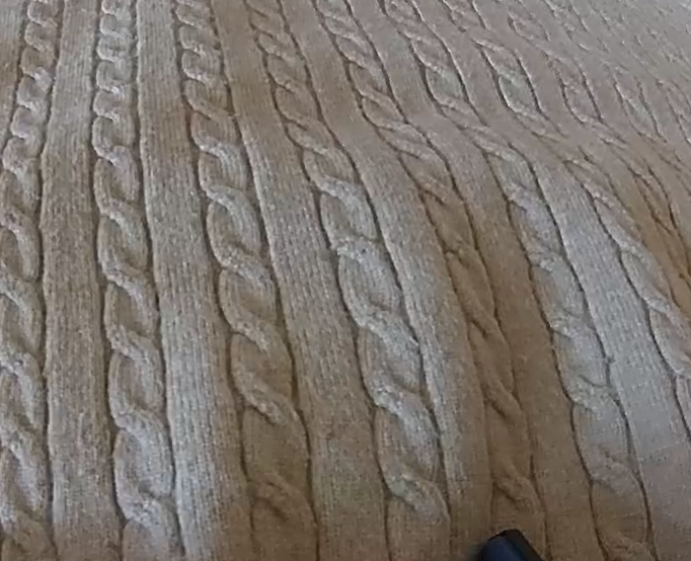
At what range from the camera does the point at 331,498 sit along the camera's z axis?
105mm

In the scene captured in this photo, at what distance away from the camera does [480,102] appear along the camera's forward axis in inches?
7.58

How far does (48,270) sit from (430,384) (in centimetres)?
7.2

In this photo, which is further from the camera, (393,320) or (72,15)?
(72,15)

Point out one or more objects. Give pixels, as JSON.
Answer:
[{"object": "beige cable-knit sweater", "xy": [225, 219]}]

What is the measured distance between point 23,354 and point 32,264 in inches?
0.83

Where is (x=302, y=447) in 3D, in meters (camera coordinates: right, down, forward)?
(-0.006, 0.026, 0.109)

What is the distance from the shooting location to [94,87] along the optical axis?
6.70 inches

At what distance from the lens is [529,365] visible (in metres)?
0.127

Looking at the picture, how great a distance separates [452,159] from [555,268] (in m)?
0.036

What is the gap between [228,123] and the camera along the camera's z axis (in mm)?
161

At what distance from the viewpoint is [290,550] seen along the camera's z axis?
9.9 centimetres

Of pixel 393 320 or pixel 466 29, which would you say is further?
pixel 466 29

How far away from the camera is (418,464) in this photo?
10.9 centimetres

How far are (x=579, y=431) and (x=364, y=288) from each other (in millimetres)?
46

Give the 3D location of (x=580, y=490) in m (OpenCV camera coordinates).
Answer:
(0.041, 0.034, 0.114)

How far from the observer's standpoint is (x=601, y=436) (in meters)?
0.120
